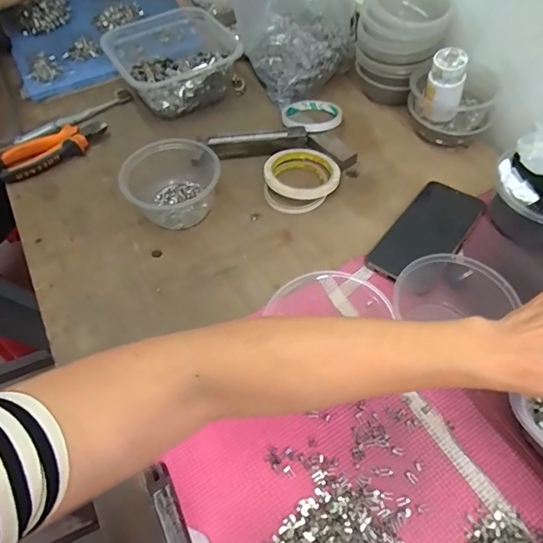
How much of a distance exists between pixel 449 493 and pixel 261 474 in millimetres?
157

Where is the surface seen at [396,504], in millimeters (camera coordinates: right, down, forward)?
(102, 191, 362)

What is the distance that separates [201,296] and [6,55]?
1.916 feet

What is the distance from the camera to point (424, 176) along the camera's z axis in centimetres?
56.8

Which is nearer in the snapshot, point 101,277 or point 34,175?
point 101,277

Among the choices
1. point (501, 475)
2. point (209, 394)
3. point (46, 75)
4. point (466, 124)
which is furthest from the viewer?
point (46, 75)

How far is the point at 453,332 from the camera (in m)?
0.309

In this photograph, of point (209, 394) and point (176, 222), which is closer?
point (209, 394)

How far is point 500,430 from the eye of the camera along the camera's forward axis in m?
0.393

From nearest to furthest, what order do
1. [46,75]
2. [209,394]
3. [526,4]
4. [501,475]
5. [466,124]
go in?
[209,394], [501,475], [526,4], [466,124], [46,75]

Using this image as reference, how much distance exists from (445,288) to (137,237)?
1.196ft

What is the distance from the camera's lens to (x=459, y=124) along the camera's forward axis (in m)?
0.573

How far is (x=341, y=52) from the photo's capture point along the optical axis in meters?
0.655

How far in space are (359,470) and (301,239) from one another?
0.859 feet

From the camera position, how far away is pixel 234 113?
2.225ft

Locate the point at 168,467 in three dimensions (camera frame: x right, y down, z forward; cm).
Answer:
(-8.8, 16.7, 38.3)

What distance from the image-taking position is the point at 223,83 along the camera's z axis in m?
0.665

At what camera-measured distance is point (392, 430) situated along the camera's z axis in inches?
15.57

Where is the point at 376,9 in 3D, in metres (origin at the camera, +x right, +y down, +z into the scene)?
(0.139, -0.346, 0.574)

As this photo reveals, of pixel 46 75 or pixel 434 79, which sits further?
pixel 46 75

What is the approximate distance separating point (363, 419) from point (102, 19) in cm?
80.5

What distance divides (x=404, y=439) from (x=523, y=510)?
0.103 m

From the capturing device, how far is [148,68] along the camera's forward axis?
66.6 cm
